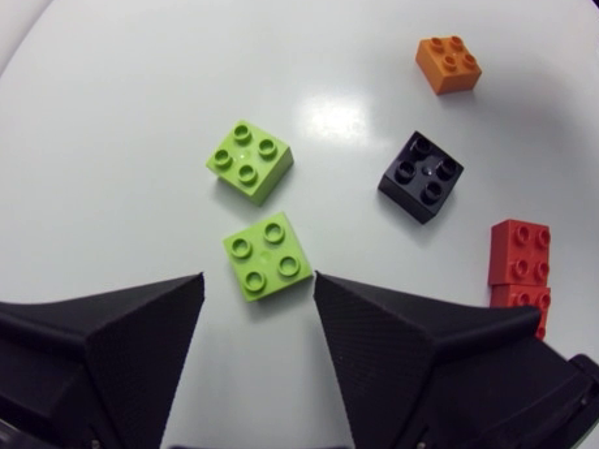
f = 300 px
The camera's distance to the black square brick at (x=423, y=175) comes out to 0.131 metres.
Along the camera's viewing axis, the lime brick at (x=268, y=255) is 0.129 metres out.
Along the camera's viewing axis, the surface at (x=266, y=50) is 0.177 metres out.
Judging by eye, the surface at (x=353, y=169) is 0.153 metres from the camera.
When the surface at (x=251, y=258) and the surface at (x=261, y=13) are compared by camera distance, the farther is the surface at (x=261, y=13).
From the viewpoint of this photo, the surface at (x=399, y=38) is 0.169 metres away.
